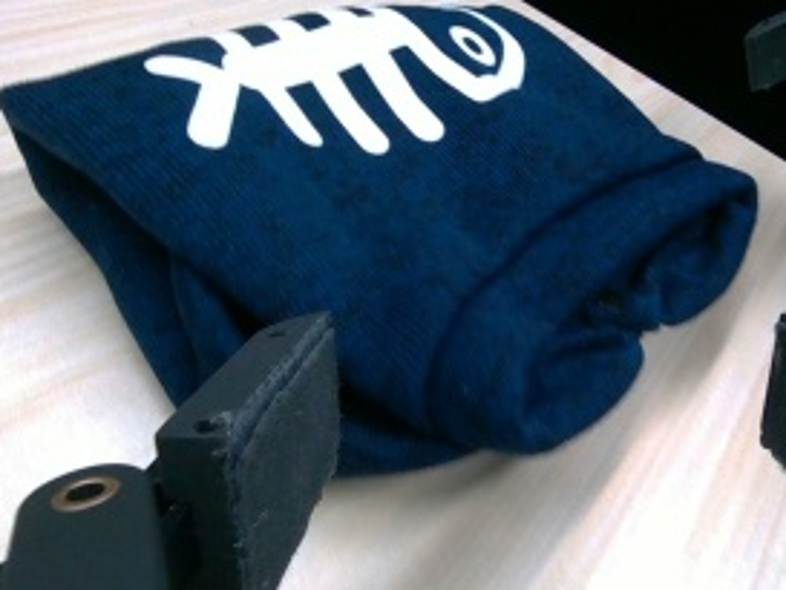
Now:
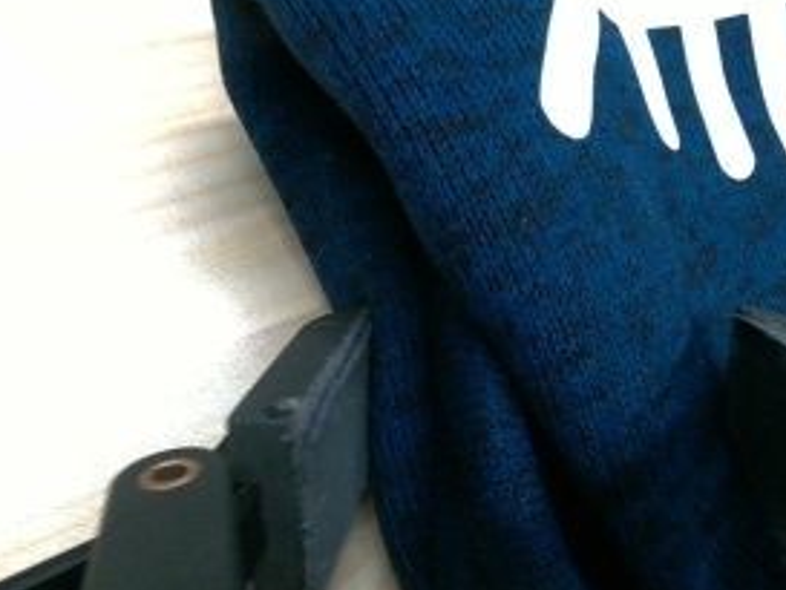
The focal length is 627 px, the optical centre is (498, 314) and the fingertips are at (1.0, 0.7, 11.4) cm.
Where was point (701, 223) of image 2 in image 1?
[350, 178]
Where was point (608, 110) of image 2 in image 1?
[245, 131]
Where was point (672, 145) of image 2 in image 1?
[314, 143]
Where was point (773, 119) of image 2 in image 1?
[398, 116]
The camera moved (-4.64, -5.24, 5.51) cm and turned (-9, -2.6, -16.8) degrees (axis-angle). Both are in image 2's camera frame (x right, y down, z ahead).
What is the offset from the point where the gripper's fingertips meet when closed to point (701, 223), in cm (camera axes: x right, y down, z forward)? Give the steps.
Same point in image 1: (350, 178)
Lens distortion: small
With the camera's turn undone = (350, 178) rotated by (9, 2.6, 16.8) degrees = (435, 38)
Parallax in x = 435 - 701 = -266 px
Pixels from centre = 435 - 498 = -63 px
Depth = (focal length · move right - pixels from centre · move ahead) / parallax = (627 · (-4.64) - (-63) · 5.51) / (-266) = (-2909.28 - (-347.13)) / (-266) = -2562.15 / (-266) = 9.6 cm
Right of the camera = (x - centre x) · depth / focal length = (701 - 498) · 9.6 / 627 = 3.1 cm
Down from the camera = (y - centre y) · depth / focal length = (223 - 314) · 9.6 / 627 = -1.4 cm
From the fingertips = (right, down, depth) - fingertips = (3.1, -1.4, 9.6) - (1.0, 0.7, 11.4) = (2.1, -2.1, -1.8) cm
Between the fingers? no
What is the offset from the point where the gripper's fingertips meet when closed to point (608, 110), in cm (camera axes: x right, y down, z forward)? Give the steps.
Same point in image 1: (245, 131)
Lens distortion: small
With the camera's turn undone = (245, 131) rotated by (9, 2.6, 16.8) degrees = (342, -44)
Parallax in x = 342 - 608 = -266 px
Pixels from centre = 342 - 498 = -156 px
Depth = (focal length · move right - pixels from centre · move ahead) / parallax = (627 · (-4.64) - (-156) · 5.51) / (-266) = (-2909.28 - (-859.56)) / (-266) = -2049.72 / (-266) = 7.7 cm
Right of the camera = (x - centre x) · depth / focal length = (608 - 498) · 7.7 / 627 = 1.4 cm
Down from the camera = (y - centre y) · depth / focal length = (110 - 314) · 7.7 / 627 = -2.5 cm
From the fingertips = (right, down, depth) - fingertips = (1.4, -2.5, 7.7) - (1.0, 0.7, 11.4) = (0.4, -3.2, -3.7) cm
Between the fingers? no
